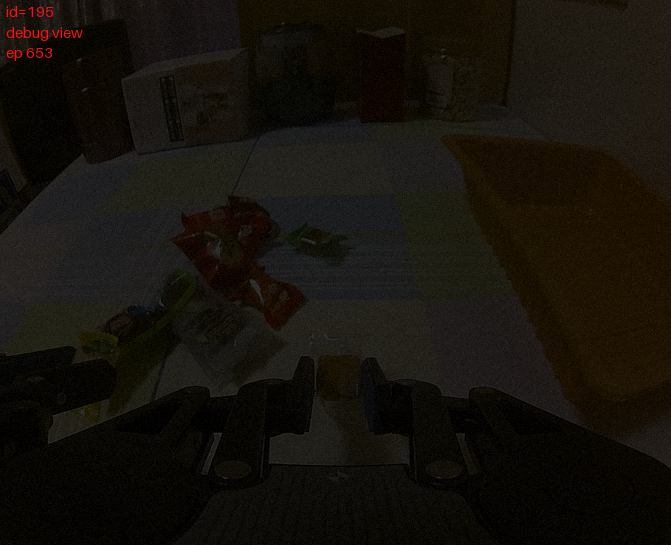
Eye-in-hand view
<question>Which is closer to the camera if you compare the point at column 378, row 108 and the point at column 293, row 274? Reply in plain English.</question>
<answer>Of the point at column 293, row 274 and the point at column 378, row 108, the one nearer the lens is the point at column 293, row 274.</answer>
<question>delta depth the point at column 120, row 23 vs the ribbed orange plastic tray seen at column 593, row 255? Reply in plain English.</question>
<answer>The depth gap between the ribbed orange plastic tray seen at column 593, row 255 and the farther point at column 120, row 23 is 42.7 cm.</answer>
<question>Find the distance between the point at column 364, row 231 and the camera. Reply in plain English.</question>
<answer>The range from the camera to the point at column 364, row 231 is 30.6 cm.</answer>
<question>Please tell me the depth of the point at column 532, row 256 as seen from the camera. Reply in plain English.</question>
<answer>The point at column 532, row 256 has a depth from the camera of 17.3 cm.</answer>
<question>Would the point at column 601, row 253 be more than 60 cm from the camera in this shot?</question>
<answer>no</answer>
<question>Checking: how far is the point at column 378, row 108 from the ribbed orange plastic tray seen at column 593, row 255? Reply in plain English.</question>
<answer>The direct distance between the point at column 378, row 108 and the ribbed orange plastic tray seen at column 593, row 255 works out to 37.1 cm.</answer>
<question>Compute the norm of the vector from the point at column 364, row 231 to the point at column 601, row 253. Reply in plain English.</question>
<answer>The actual distance between the point at column 364, row 231 and the point at column 601, row 253 is close to 22.7 cm.</answer>
